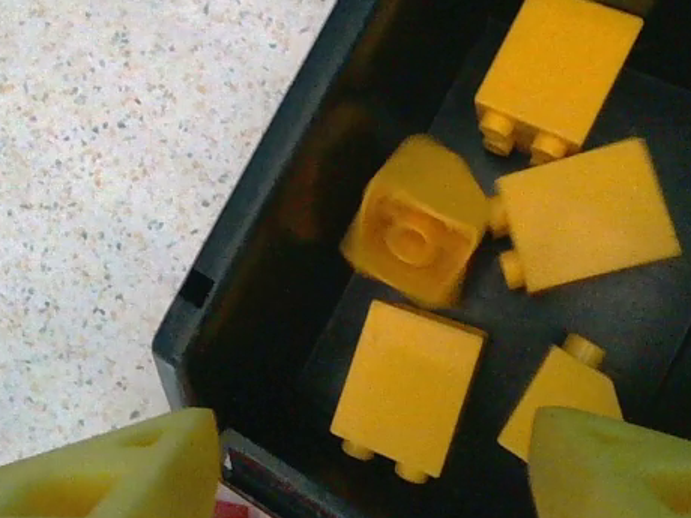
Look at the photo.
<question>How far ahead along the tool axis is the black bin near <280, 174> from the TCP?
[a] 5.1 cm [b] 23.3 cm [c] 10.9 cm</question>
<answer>a</answer>
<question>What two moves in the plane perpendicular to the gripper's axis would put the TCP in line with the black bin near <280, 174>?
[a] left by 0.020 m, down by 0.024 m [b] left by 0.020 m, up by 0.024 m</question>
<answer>b</answer>
